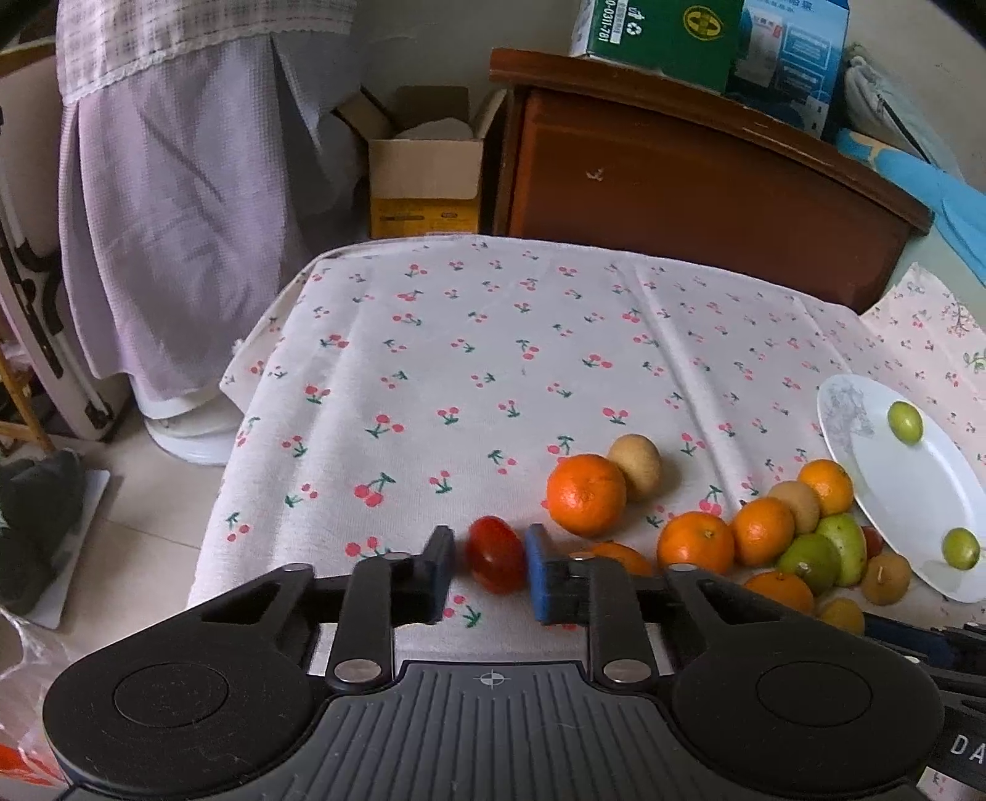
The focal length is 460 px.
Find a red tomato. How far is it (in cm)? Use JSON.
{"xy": [494, 552], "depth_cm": 15.3}
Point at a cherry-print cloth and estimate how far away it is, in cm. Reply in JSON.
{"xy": [416, 385], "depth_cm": 23.5}
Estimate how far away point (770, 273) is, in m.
0.39
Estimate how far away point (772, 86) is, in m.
0.40
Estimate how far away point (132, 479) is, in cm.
52.9
